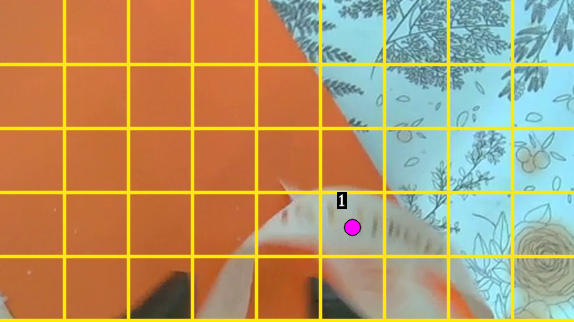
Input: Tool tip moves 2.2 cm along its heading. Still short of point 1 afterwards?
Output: yep
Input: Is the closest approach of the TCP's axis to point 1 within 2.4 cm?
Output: nope
